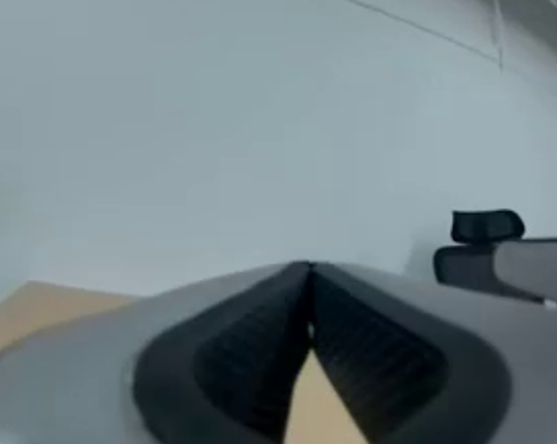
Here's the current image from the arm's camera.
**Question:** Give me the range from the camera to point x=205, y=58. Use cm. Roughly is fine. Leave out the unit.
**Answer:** 99

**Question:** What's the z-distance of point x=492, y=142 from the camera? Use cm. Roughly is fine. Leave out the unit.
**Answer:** 163

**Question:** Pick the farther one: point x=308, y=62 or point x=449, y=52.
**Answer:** point x=449, y=52

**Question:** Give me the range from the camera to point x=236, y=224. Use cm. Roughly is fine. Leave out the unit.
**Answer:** 112

